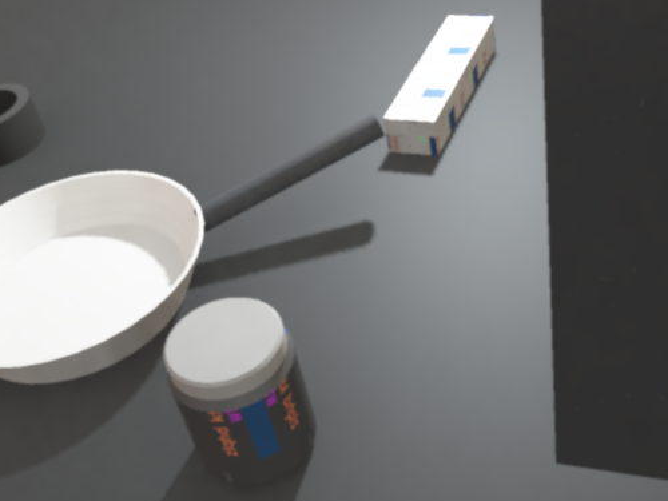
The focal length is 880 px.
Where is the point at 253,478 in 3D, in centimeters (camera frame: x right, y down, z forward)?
(-5.1, 14.4, 55.3)

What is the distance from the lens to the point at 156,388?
2.116 feet

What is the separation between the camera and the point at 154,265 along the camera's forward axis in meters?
0.75

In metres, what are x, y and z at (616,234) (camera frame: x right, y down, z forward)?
(0.106, -0.006, 0.332)

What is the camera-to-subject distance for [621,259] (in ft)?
1.11

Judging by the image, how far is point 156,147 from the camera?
90.9 cm

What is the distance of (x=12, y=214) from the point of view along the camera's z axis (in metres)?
0.79

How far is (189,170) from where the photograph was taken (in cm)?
86.5

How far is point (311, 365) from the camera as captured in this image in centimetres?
63.5

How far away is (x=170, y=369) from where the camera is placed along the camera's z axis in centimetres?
51.9

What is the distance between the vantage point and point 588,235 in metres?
0.34

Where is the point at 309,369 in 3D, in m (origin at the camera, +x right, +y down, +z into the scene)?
(-0.018, 0.086, 0.633)

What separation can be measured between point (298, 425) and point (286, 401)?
0.03m
